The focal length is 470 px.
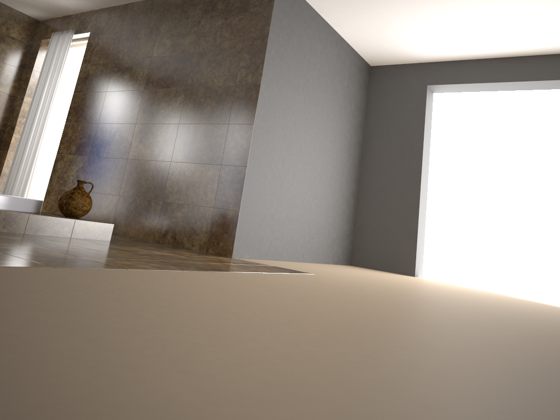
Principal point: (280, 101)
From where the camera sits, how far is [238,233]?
3731 millimetres

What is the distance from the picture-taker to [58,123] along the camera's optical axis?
242 inches

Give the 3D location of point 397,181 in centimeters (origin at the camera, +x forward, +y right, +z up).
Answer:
(554, 138, -94)

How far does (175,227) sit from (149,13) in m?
2.38

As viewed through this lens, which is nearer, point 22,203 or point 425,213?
point 22,203

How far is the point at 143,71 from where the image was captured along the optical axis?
4906 millimetres

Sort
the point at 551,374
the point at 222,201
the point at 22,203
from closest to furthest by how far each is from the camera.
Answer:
the point at 551,374 < the point at 22,203 < the point at 222,201

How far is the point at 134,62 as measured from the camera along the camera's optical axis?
5.03 m

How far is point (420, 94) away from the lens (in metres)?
5.72

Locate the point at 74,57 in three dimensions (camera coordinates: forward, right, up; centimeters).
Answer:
(638, -278, 60)

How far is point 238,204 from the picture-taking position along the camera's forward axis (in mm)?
3778

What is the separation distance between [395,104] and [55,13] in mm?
4457

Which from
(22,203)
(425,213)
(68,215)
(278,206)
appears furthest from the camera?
(425,213)

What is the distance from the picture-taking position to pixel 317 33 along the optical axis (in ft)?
16.2

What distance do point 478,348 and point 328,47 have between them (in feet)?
13.2

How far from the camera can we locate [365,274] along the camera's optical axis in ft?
13.6

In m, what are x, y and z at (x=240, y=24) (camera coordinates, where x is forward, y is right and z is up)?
(4.37, -0.36, 0.71)

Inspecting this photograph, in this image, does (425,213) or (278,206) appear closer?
(278,206)

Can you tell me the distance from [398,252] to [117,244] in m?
3.27

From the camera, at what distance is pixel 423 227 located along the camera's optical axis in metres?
5.42

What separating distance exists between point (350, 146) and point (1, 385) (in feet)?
16.8

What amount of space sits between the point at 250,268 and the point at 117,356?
2.21m

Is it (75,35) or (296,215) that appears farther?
(75,35)
